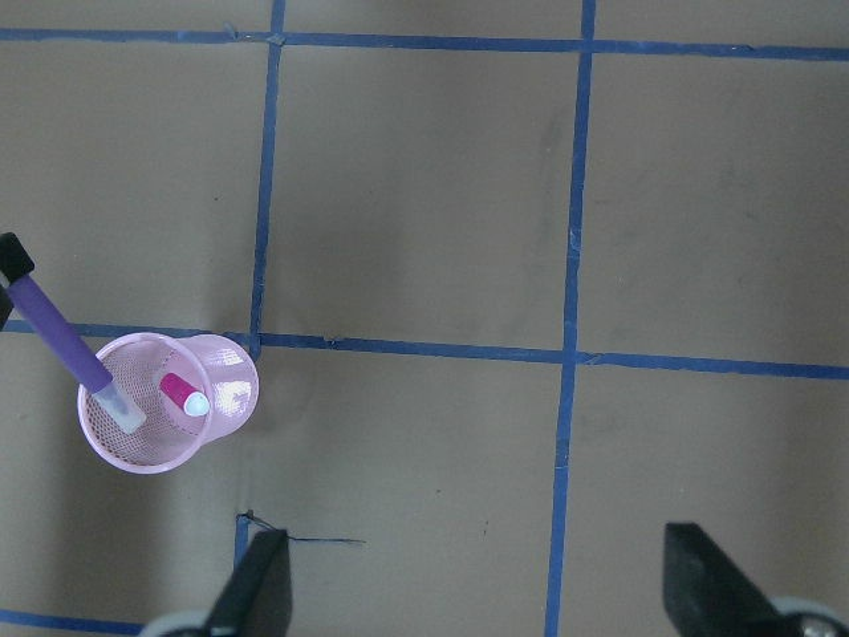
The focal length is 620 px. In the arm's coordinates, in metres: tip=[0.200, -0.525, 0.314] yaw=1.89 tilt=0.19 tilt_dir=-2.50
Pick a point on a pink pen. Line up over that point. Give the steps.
Pink pen: pixel (187, 397)
Where the gripper would land: (471, 420)
Error right in the picture ~ -0.174 m
Error up in the picture ~ 0.028 m
Picture right, in the arm's axes = (cos(yaw), sin(yaw)) = (cos(1.89), sin(1.89)) = (-0.314, 0.949)
Picture up, in the arm's axes = (-sin(yaw), cos(yaw)) = (-0.949, -0.314)
Move = error right * picture right + error up * picture up = -0.174 * (-0.314, 0.949) + 0.028 * (-0.949, -0.314) = (0.028, -0.174) m
Goal = tip + move = (0.200, -0.525) + (0.028, -0.174) = (0.228, -0.699) m
Length of the move = sqrt(0.028**2 + (-0.174)**2) = 0.176 m
Already lined up (within 0.02 m)? 0.176 >= 0.02, so no
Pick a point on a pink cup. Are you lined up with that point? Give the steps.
Pink cup: pixel (210, 361)
Where the gripper would land: (471, 420)
Error right in the picture ~ -0.175 m
Error up in the picture ~ 0.050 m
Picture right, in the arm's axes = (cos(yaw), sin(yaw)) = (cos(1.89), sin(1.89)) = (-0.314, 0.949)
Picture up, in the arm's axes = (-sin(yaw), cos(yaw)) = (-0.949, -0.314)
Move = error right * picture right + error up * picture up = -0.175 * (-0.314, 0.949) + 0.050 * (-0.949, -0.314) = (0.007, -0.182) m
Goal = tip + move = (0.200, -0.525) + (0.007, -0.182) = (0.207, -0.707) m
Length of the move = sqrt(0.007**2 + (-0.182)**2) = 0.182 m
Lined up (within 0.02 m)? 0.182 >= 0.02, so no
